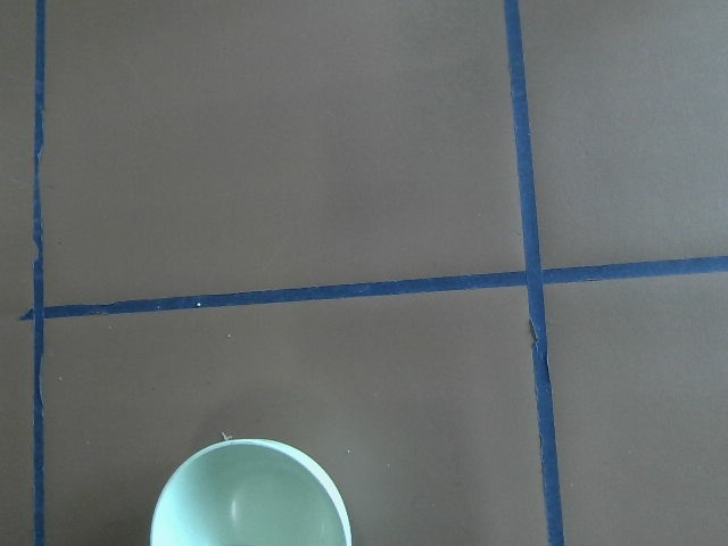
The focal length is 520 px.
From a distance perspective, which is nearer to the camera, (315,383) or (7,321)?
(315,383)

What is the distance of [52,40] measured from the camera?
0.46 m

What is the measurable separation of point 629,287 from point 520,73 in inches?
6.56

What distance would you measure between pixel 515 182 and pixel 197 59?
0.27 meters

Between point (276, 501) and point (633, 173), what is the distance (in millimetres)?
337

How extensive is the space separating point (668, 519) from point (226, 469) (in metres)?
0.29

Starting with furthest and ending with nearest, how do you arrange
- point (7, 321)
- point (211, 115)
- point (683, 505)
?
point (7, 321), point (211, 115), point (683, 505)

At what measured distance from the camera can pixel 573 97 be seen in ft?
1.20

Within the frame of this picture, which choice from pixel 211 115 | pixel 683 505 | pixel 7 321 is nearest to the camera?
pixel 683 505

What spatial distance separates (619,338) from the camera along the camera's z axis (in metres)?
0.35

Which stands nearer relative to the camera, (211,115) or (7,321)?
(211,115)

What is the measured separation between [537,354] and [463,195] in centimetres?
12.2

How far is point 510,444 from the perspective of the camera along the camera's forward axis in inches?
14.12

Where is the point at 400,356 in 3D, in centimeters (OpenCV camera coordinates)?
(2.6, 6.2, 37.8)

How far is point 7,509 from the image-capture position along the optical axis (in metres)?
0.44

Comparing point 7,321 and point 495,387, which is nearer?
point 495,387

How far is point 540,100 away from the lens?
0.37 metres

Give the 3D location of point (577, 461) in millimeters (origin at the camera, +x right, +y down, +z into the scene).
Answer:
(142, 127, 349)

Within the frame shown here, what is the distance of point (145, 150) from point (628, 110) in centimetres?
36.8

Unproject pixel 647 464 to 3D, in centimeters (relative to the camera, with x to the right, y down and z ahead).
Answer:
(18.4, 12.6, 34.0)

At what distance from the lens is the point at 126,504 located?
0.41m

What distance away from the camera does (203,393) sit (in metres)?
0.41

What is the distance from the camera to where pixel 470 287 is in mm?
371
